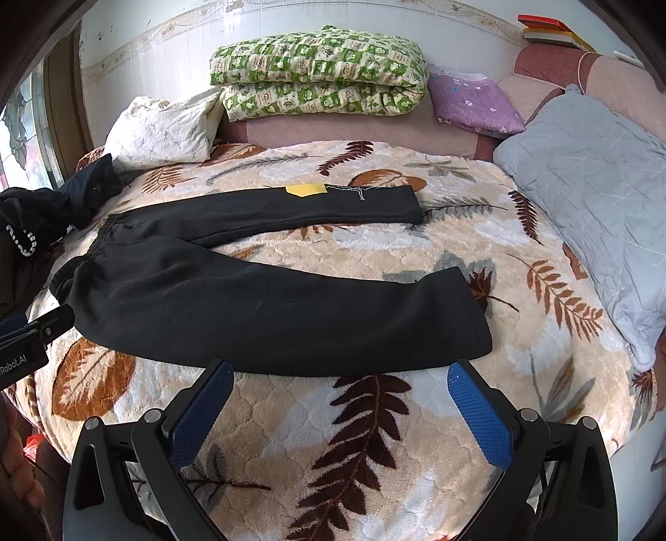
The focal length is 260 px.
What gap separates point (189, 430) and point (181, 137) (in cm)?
66.6

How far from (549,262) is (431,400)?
1.028ft

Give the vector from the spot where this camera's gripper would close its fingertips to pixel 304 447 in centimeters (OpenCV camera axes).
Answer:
(-2.6, 7.6, 2.2)

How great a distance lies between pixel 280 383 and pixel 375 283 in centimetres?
13.4

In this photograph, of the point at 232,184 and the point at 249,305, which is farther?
the point at 232,184

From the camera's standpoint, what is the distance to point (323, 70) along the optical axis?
1.275 ft

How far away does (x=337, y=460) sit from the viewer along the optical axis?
147mm

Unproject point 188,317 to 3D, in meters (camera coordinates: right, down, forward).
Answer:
(-0.146, 0.030, 0.214)

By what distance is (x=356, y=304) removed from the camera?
0.24 meters

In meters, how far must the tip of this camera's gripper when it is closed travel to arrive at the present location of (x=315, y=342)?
0.08

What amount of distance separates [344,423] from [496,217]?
0.41 metres

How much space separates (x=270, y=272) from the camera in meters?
0.26

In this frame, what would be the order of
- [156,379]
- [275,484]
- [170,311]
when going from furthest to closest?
[170,311] → [156,379] → [275,484]

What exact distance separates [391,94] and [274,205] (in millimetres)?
395

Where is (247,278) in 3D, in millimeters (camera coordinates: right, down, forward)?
(-93, -7, 247)

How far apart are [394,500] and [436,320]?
0.15 meters

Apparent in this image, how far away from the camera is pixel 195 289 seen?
0.24 meters

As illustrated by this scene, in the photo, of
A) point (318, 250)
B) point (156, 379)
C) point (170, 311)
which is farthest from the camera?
point (318, 250)

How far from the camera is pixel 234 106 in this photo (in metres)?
0.48

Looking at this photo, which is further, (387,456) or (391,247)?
(391,247)

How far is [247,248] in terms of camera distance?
0.967 ft

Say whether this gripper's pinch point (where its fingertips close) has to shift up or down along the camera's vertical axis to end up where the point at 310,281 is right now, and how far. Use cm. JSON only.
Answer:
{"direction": "up", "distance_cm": 4.0}

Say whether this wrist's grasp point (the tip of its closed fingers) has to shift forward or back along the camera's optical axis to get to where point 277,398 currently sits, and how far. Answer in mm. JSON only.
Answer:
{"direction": "forward", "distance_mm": 45}

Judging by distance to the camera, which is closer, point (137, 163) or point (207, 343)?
point (207, 343)

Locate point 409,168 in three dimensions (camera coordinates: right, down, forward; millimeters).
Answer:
(151, -252, 497)

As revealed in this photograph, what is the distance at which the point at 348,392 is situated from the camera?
180mm

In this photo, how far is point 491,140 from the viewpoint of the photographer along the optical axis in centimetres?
54.5
